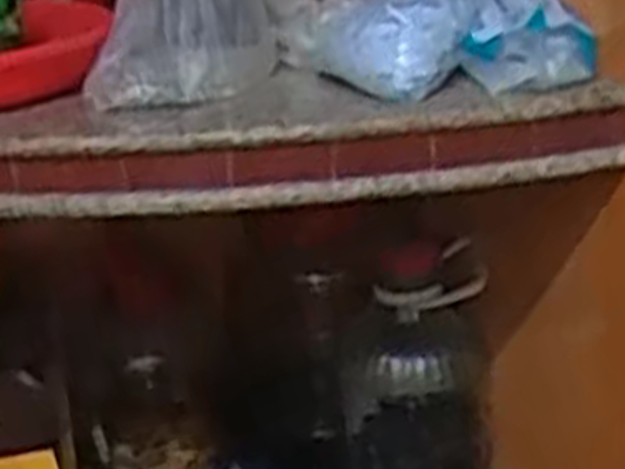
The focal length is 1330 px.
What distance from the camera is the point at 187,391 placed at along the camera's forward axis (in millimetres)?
1494

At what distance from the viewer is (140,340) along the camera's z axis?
146.9 cm

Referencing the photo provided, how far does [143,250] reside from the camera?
141.8 centimetres

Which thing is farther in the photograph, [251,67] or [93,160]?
[251,67]

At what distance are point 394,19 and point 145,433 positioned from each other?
0.69 metres

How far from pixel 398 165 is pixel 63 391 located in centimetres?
63.8

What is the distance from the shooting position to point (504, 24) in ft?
3.39

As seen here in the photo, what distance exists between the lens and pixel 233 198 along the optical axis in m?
0.97

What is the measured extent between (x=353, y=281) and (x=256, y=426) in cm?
23.1

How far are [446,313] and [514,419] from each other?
125 mm

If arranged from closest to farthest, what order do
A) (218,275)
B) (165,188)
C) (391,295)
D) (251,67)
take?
(165,188) < (251,67) < (391,295) < (218,275)

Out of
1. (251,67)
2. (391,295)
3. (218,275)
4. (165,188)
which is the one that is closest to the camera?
(165,188)

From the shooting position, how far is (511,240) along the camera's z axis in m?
1.24

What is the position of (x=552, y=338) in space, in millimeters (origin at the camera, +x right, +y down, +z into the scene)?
(231, 100, 1281)

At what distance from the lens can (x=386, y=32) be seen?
100.5cm

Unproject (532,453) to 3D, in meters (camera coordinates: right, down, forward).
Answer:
(0.219, 0.216, 1.327)

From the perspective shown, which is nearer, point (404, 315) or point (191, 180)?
point (191, 180)

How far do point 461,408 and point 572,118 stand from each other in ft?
1.42

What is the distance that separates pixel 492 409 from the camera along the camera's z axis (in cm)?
130.6

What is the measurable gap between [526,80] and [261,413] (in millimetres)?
607

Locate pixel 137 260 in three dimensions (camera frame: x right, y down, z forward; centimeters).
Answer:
(-18.7, 2.7, 142.9)

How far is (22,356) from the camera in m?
1.48
